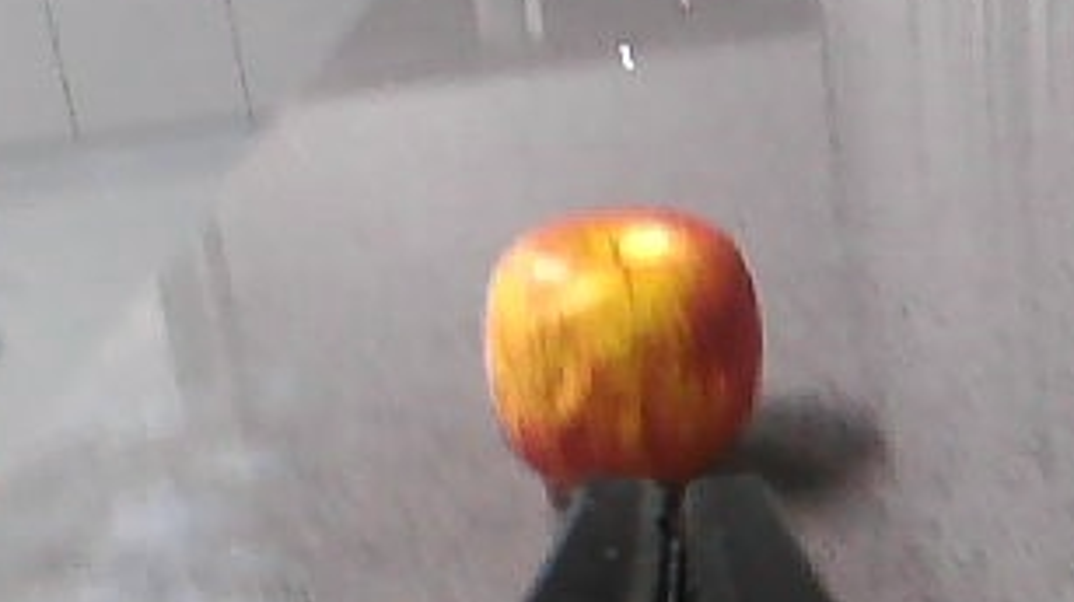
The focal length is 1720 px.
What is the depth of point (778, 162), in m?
0.713
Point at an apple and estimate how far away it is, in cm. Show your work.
Position in the image: (620, 313)
Edges: (489, 354), (762, 338)
Apparent size = √((762 − 489)² + (354 − 338)²) = 273 px
Physical size ≈ 6.9 cm
Depth = focal length × physical size / apparent size = 1720 × 6.9 / 273 = 43.5 cm
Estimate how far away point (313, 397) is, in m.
0.533
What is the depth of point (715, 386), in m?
0.424
